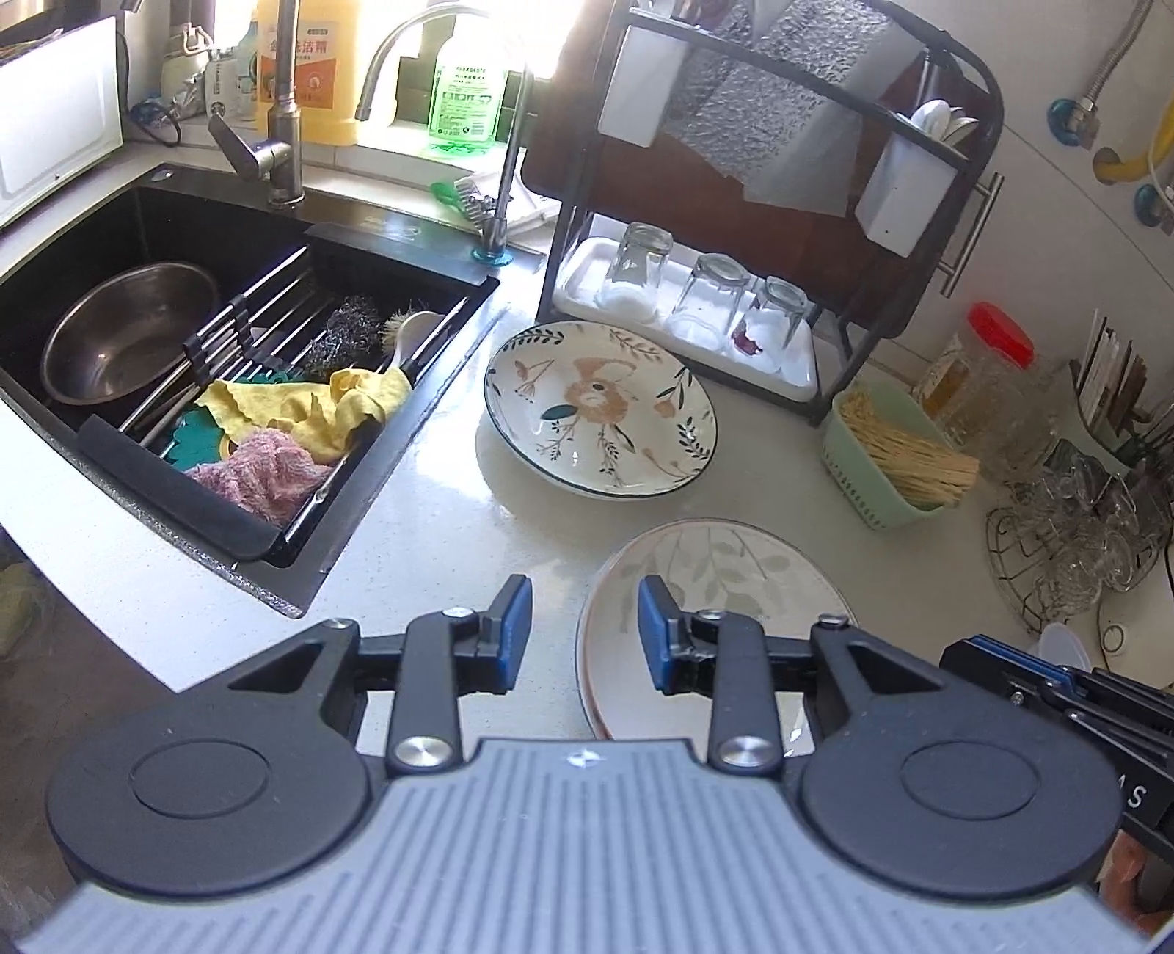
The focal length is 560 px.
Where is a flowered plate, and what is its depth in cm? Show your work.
Pixel: (599, 407)
Edges: (495, 355), (707, 466)
Size in the image = √((707 - 495)² + (466 - 355)²) = 239 px
Real size ≈ 18.4 cm
Distance from the camera = focal length × real size / size in the image = 560 × 18.4 / 239 = 43.1 cm
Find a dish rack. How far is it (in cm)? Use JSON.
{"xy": [766, 70], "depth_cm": 29.8}
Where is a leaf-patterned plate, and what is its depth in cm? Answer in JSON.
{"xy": [723, 569], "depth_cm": 35.5}
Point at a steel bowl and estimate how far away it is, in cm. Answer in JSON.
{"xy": [129, 341], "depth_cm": 59.3}
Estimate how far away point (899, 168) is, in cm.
32.6
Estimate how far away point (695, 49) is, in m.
0.300
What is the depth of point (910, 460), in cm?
41.7
